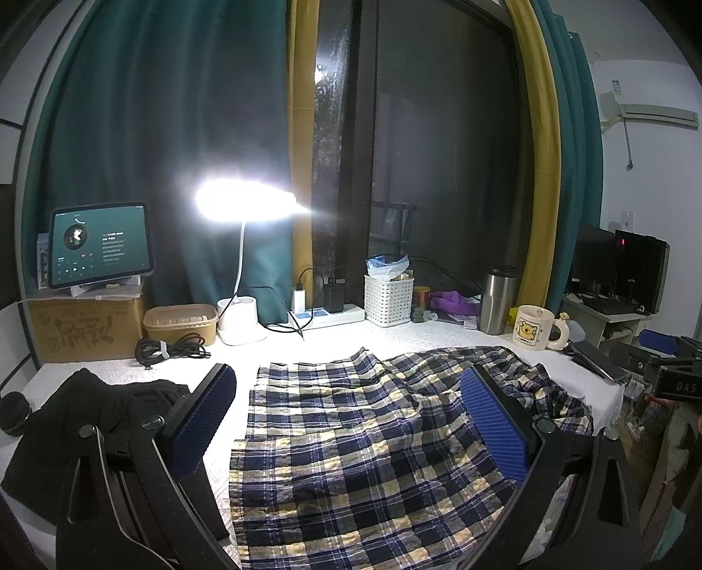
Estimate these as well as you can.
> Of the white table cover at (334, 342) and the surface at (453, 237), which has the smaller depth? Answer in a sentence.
Between the white table cover at (334, 342) and the surface at (453, 237), the lens is nearest to the white table cover at (334, 342).
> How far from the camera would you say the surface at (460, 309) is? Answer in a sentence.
The camera sees the surface at (460, 309) at a depth of 67.2cm.
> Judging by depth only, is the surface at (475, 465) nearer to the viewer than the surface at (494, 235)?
Yes.
